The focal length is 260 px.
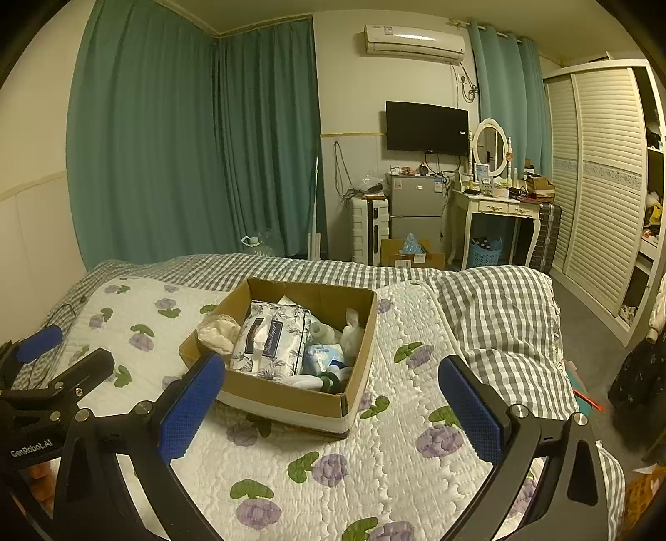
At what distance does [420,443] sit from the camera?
0.216m

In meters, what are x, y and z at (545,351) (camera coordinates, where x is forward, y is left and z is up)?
(0.280, -0.329, -0.111)

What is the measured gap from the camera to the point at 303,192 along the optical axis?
221.4 cm

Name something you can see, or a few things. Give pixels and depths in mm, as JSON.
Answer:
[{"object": "floral quilt", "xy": [396, 458], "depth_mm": 215}]

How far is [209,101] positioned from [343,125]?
1.229 metres

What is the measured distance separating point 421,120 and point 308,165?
106.8 cm

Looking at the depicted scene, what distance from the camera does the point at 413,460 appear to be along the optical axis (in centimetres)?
20.3

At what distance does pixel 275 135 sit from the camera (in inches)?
77.82

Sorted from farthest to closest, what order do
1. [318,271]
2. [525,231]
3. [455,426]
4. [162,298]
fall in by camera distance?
1. [525,231]
2. [318,271]
3. [162,298]
4. [455,426]

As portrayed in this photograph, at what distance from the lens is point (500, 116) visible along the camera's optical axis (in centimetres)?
158.2

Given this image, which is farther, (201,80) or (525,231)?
(525,231)

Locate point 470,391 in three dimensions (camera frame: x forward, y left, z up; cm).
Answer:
(7.6, -4.9, -4.0)

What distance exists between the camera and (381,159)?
1.959m

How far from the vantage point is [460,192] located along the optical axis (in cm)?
179.8

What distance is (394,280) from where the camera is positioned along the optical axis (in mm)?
555

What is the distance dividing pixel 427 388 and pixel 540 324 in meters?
0.227

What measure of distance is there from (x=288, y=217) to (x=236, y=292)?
2011mm

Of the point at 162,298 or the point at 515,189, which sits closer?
the point at 162,298
